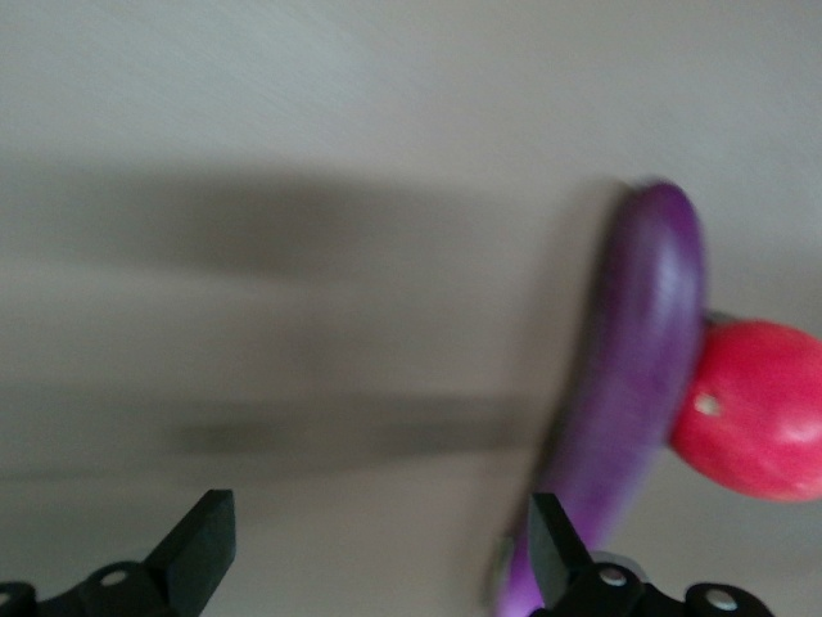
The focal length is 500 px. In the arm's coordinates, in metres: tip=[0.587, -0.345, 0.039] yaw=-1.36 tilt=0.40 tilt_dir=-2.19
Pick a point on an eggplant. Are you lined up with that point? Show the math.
Eggplant: at (644, 320)
Where the gripper would land: (357, 422)
Gap right in the picture ≈ 0.110 m
Gap up in the picture ≈ 0.044 m
Picture right, in the arm's axes = (cos(yaw), sin(yaw)) = (cos(-1.36), sin(-1.36)) = (0.209, -0.978)
Picture up, in the arm's axes = (-sin(yaw), cos(yaw)) = (0.978, 0.209)
Move = gap right × picture right + gap up × picture up = 0.110 × (0.209, -0.978) + 0.044 × (0.978, 0.209) = (0.066, -0.098) m
New position = tip + move = (0.587, -0.345) + (0.066, -0.098) = (0.653, -0.443) m
Distance to move = √(0.066² + (-0.098)²) = 0.118 m
Lined up (within 0.02 m)? 0.118 ≥ 0.02, so no
